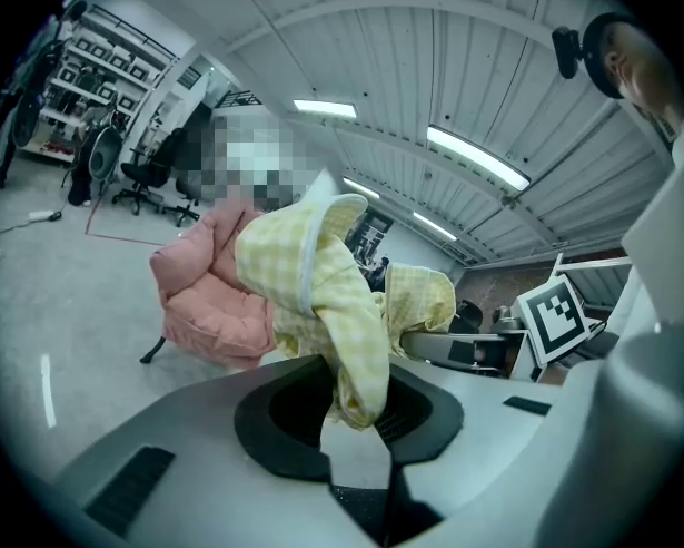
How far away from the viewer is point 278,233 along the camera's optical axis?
0.090 m

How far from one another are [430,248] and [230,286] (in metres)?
5.303

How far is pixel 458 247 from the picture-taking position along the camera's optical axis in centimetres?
426.6

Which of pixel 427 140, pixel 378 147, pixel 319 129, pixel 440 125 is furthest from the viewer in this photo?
pixel 319 129

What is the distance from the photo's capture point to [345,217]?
0.345 ft

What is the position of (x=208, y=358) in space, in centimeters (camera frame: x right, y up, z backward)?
(-56.4, -35.7, -56.3)

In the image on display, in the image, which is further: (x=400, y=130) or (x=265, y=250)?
(x=400, y=130)

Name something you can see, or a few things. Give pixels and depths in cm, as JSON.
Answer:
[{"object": "armchair", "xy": [211, 305], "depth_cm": 61.8}, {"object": "cloth", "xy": [333, 310], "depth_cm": 8.2}]

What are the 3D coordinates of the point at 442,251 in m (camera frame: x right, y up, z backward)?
(3.098, 0.700, -4.724)

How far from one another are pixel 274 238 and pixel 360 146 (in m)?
4.010

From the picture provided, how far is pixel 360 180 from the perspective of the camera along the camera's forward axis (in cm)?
438.2

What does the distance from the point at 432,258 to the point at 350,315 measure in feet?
18.196

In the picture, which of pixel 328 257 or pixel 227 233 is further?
pixel 227 233

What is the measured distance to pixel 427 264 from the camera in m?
4.908

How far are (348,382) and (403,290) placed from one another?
0.095 metres

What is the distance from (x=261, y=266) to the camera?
92 mm

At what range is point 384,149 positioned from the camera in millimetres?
2733

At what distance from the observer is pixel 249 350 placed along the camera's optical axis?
1.888 ft
